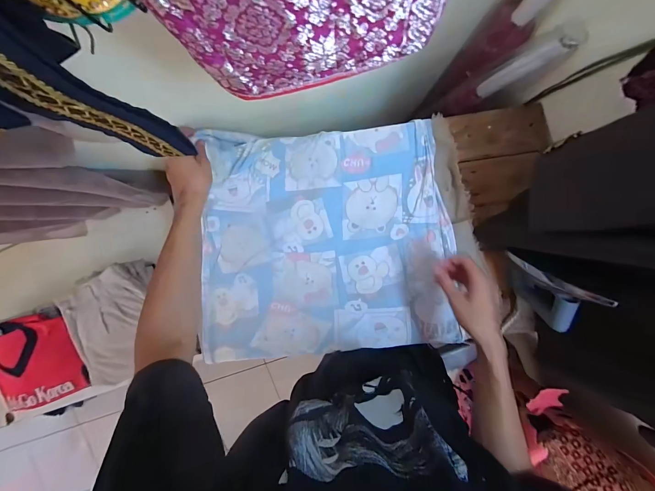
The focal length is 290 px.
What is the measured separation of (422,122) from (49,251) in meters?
1.287

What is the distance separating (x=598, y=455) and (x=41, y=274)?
164.8 centimetres

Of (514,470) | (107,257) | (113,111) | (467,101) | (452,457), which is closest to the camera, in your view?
(113,111)

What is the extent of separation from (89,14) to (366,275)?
55.1cm

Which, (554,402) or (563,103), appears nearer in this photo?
(563,103)

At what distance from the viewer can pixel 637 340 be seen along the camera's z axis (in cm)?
50.4

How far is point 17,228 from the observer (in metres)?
0.603

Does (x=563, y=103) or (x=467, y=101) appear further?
(x=467, y=101)

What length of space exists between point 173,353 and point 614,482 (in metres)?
0.839

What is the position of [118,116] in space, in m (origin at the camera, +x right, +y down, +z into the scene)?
(-0.163, -0.101, 0.226)

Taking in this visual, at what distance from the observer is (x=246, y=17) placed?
185 millimetres

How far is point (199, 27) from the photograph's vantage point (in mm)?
184

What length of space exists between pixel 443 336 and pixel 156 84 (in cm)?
67.9

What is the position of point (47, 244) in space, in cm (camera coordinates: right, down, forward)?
(-99.1, -0.2, 102.5)

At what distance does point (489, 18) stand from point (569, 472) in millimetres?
910

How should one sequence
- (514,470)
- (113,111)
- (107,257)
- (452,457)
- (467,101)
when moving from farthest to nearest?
(107,257) → (467,101) → (514,470) → (452,457) → (113,111)

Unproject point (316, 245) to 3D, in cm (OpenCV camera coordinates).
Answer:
(-2.3, 0.0, 63.6)

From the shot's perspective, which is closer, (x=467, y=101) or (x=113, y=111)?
(x=113, y=111)

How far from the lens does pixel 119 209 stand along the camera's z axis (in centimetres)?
80.4

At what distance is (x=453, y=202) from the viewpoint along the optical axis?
0.593 meters

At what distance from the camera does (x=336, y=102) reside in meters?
0.748

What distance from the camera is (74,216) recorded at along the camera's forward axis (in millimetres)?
672

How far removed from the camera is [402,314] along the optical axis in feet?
2.041
